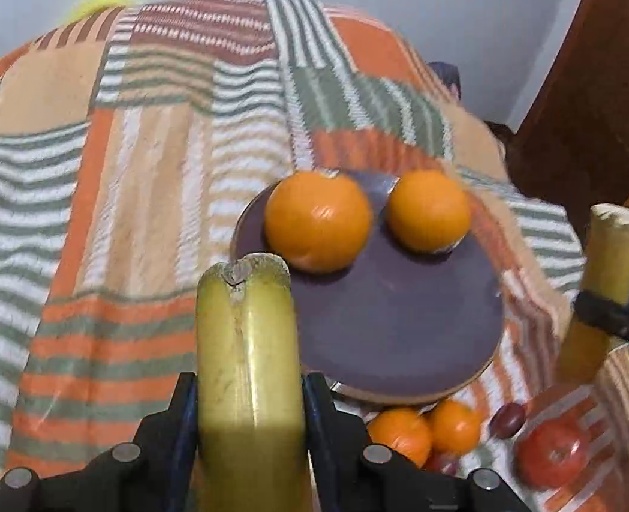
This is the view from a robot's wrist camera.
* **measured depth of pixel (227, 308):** 0.106m
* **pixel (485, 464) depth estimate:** 0.177m
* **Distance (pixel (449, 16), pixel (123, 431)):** 1.744m
